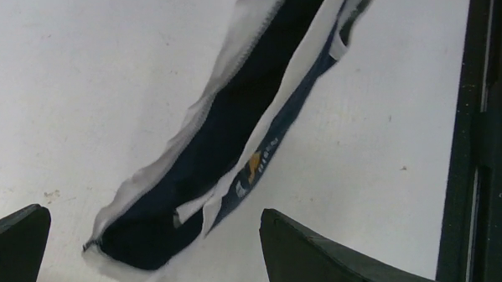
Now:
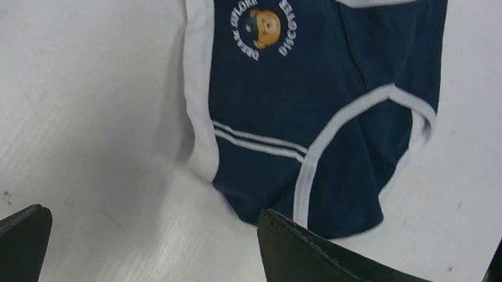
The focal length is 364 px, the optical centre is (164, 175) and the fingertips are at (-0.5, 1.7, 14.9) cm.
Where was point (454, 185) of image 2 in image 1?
[377, 104]
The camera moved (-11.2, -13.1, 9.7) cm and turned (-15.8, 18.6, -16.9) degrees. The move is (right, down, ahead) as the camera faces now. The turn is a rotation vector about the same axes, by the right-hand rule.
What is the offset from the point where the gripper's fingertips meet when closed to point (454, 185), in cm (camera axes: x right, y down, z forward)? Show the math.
Same point in image 1: (377, 104)
Lens distortion: small
Without the rotation = (377, 104) rotated by (15.8, -18.6, 16.9) degrees = (274, 56)
Shift in x = 274 - 454 = -180 px
Pixels from centre = 274 - 164 = 110 px
Depth = (focal length × move right - pixels from centre × move ahead) / shift = (364 × (-11.2) - 110 × 9.7) / (-180) = (-4076.8 - 1067) / (-180) = -5143.8 / (-180) = 28.6 cm
Right of the camera ≈ 23.1 cm
Down from the camera ≈ 0.8 cm
Offset = (right, down, depth) - fingertips = (23.1, 0.8, 28.6) - (-0.5, 1.7, 14.9) = (23.6, -0.9, 13.7) cm
Is that point where the fingertips would close? no
